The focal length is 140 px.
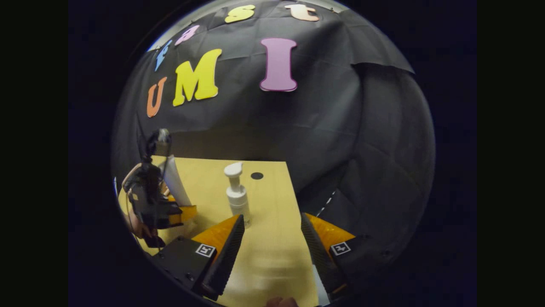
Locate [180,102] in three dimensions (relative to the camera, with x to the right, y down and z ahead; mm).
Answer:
(-510, -406, 584)

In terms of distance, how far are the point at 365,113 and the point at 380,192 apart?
0.474 meters

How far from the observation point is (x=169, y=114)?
1.989ft

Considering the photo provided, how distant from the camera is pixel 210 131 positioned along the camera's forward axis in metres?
0.680

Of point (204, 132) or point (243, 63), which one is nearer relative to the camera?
point (243, 63)

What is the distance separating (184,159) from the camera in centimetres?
75.9

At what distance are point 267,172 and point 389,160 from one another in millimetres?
598

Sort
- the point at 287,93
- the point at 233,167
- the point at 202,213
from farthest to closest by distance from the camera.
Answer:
the point at 287,93 > the point at 202,213 > the point at 233,167

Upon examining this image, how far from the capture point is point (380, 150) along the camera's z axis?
1.719 feet

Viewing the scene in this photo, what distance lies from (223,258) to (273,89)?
68.2 centimetres

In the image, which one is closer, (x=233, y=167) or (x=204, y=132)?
(x=233, y=167)

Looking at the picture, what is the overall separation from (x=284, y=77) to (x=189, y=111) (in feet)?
1.740

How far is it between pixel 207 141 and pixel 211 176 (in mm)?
239

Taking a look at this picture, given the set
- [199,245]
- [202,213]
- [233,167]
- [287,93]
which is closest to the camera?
[199,245]

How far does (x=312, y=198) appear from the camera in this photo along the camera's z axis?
953mm

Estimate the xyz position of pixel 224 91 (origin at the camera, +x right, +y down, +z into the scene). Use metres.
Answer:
(-0.229, -0.416, 0.564)

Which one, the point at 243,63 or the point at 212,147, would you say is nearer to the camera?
the point at 243,63

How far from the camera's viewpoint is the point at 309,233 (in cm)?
11.1

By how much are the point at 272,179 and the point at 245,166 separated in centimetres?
18.0

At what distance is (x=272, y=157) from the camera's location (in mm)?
767

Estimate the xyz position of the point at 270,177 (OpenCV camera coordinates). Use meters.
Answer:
(-0.006, 0.057, 0.632)

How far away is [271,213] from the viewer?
439 mm

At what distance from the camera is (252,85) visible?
0.552 metres
